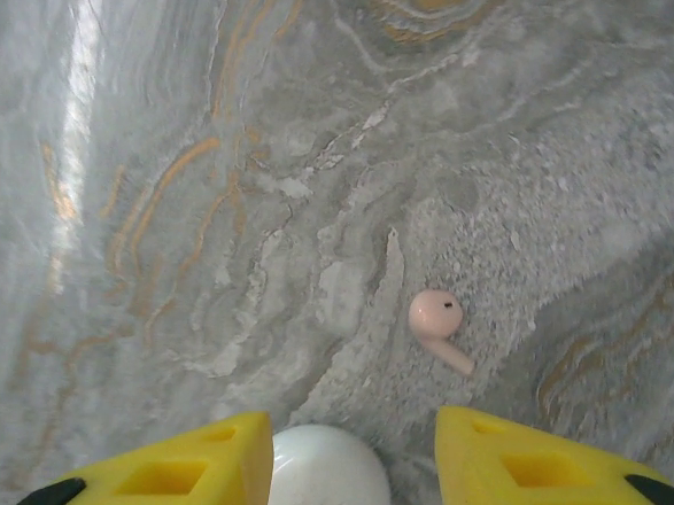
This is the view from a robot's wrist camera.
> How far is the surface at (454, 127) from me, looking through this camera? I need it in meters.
0.136m
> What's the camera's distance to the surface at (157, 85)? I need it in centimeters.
13.3cm
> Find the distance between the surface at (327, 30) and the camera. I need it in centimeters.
13.1cm
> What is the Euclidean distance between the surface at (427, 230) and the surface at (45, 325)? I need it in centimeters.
12.6cm
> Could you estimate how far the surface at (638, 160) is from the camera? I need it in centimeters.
13.9cm
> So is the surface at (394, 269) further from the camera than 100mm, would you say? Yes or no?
yes
